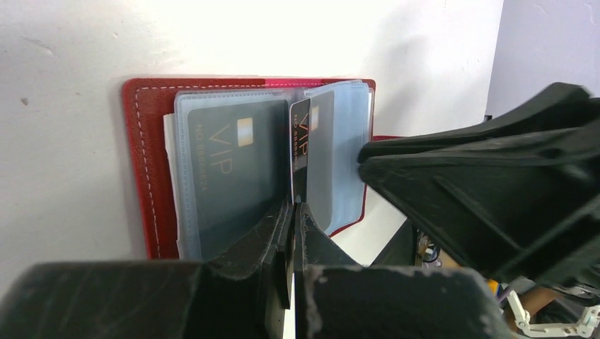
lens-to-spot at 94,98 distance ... 4 inches.
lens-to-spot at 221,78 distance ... 5 inches.
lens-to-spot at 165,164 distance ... 4 inches.
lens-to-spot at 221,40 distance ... 5 inches.
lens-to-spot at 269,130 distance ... 5 inches.
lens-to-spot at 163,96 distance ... 4 inches.
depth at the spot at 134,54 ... 4 inches.
